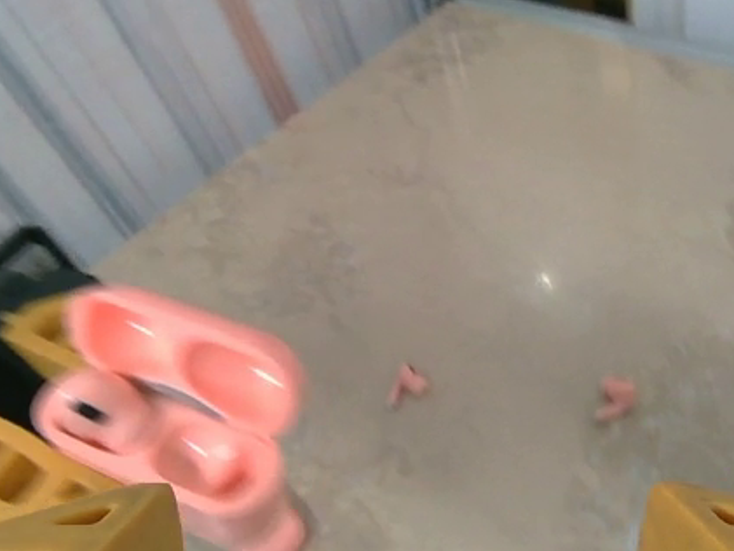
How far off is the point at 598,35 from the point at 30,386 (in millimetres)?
649

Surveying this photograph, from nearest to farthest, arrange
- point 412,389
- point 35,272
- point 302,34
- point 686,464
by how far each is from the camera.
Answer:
point 35,272 < point 686,464 < point 412,389 < point 302,34

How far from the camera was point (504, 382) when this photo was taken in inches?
17.98

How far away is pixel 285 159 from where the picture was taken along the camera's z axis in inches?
28.11

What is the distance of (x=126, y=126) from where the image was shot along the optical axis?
2.375ft

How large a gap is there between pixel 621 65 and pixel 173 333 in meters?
0.607

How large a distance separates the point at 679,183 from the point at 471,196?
0.549 ft

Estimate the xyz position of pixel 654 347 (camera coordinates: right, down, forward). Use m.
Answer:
(0.187, 0.047, 0.437)

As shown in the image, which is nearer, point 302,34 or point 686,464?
point 686,464

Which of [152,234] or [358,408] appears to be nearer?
[358,408]

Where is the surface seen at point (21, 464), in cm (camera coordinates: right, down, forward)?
(-8.0, 4.4, 16.3)

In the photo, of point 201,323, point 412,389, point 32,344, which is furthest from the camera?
point 412,389

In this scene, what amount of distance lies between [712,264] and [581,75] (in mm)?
268

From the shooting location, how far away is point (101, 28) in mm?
669

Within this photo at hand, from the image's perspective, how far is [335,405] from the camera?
0.489 meters

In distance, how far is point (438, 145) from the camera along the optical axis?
0.650 m

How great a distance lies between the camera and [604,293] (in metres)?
0.478

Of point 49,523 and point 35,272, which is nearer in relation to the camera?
point 49,523

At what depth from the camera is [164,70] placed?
2.378 ft

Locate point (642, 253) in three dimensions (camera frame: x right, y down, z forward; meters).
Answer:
(0.201, -0.016, 0.489)

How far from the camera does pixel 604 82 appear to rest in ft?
2.082

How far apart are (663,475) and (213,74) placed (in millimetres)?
606

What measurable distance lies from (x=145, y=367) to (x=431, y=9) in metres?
0.822
